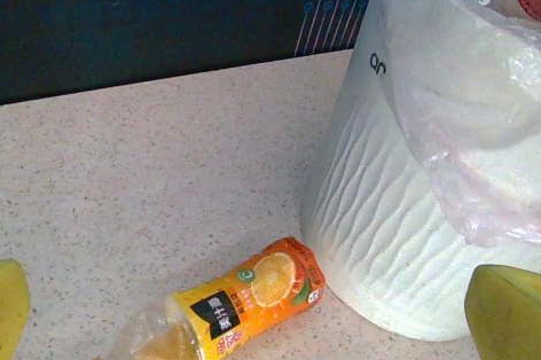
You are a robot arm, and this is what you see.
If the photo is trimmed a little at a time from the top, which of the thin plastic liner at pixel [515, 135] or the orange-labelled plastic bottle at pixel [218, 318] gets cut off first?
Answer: the thin plastic liner
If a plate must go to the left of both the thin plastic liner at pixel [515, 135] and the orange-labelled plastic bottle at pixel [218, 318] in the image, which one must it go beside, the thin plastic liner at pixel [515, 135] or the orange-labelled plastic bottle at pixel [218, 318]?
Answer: the orange-labelled plastic bottle
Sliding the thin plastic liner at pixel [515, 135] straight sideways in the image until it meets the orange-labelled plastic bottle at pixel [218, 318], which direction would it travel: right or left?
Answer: left
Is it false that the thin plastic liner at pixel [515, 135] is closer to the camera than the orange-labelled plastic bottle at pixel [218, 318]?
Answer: no
